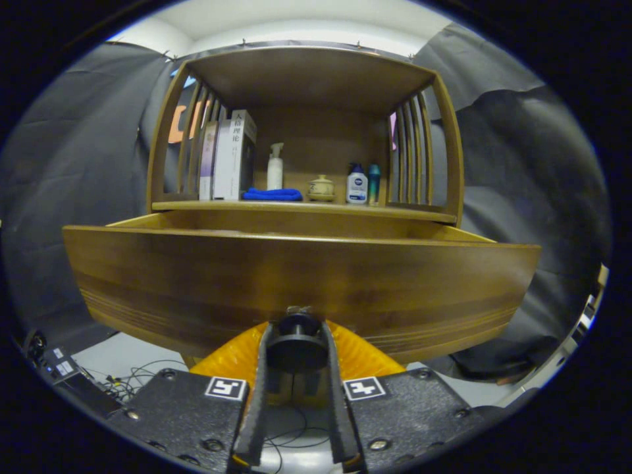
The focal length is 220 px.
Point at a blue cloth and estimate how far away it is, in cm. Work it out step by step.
Pixel: (278, 195)
Endpoints: (244, 193), (301, 195)
Apparent span = √((301 - 244)² + (195 - 193)²) = 57 px
True span ≈ 13.9 cm
Distance = focal length × true span / apparent span = 220 × 13.9 / 57 = 53.6 cm
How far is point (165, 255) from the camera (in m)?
0.136
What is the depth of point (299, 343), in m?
0.106
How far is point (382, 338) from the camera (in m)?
0.157
